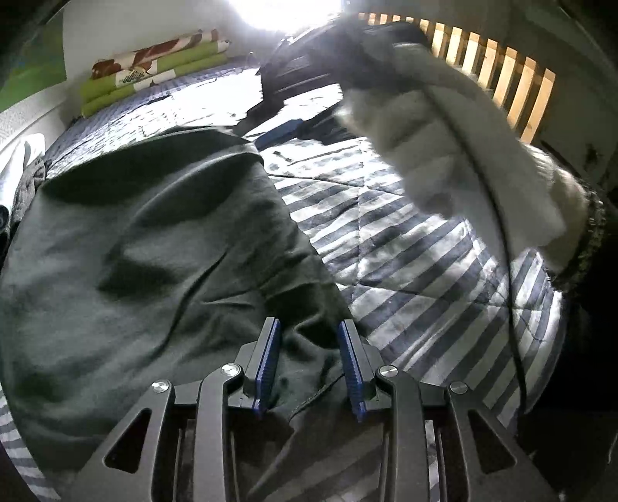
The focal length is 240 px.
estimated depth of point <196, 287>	129 millimetres.
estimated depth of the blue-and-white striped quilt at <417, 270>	151 millimetres.
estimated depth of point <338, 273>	149 millimetres.
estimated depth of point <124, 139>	294 millimetres.
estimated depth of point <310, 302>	127 millimetres.
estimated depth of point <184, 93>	455 millimetres.
